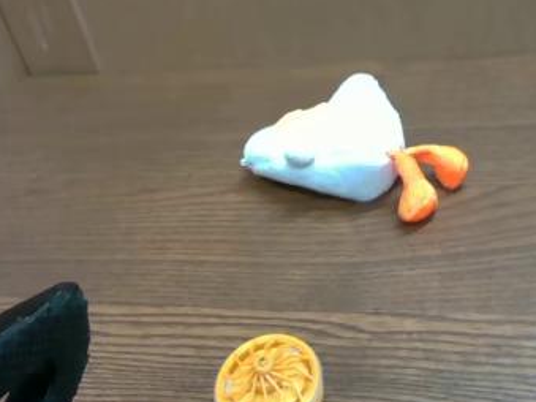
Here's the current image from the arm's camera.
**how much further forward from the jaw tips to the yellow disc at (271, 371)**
That'd be 99 mm.

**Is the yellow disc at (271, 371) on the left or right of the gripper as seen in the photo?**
Going by the photo, left.

